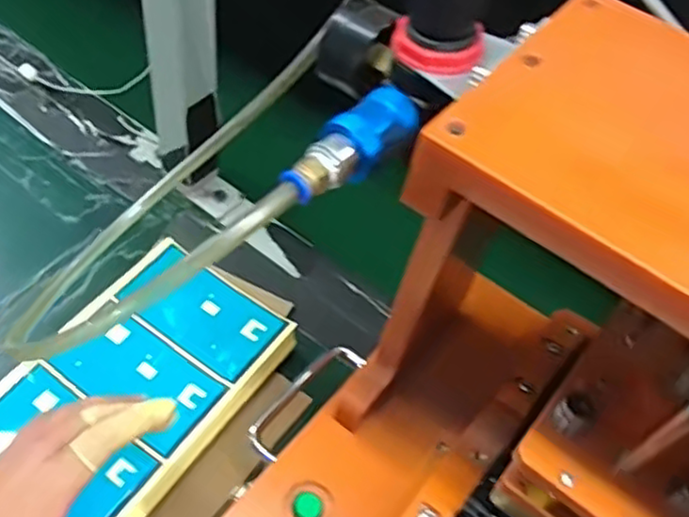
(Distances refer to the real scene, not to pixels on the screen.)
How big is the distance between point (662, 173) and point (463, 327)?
0.798ft

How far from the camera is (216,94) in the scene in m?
0.600

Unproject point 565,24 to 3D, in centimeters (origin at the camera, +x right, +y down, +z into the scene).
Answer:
(8.3, -8.9, 27.6)

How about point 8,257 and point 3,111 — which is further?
point 3,111

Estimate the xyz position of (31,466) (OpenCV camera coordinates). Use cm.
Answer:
(-17.2, 11.4, 34.9)

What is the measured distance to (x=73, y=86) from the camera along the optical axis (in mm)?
763

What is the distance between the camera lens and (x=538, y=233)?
0.766ft

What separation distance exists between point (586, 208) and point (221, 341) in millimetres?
361

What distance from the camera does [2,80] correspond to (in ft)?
2.470

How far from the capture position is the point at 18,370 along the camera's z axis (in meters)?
0.491

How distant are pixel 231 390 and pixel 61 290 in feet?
0.622

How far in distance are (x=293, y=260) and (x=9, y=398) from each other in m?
0.274

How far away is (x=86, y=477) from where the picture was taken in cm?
34.8

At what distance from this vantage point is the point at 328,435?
0.403 meters

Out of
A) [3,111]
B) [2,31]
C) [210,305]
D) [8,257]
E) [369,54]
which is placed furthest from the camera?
[2,31]

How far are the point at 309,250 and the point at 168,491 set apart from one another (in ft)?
0.875

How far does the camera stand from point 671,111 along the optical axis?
25.3cm

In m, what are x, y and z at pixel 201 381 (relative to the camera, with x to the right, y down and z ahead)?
(-0.110, 0.095, 0.506)

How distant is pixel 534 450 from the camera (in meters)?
0.301

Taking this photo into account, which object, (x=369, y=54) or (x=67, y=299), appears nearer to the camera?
(x=369, y=54)

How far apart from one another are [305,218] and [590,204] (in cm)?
43.4

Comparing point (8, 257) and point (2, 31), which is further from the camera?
point (2, 31)

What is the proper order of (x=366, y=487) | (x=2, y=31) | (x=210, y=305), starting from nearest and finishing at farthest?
1. (x=366, y=487)
2. (x=210, y=305)
3. (x=2, y=31)
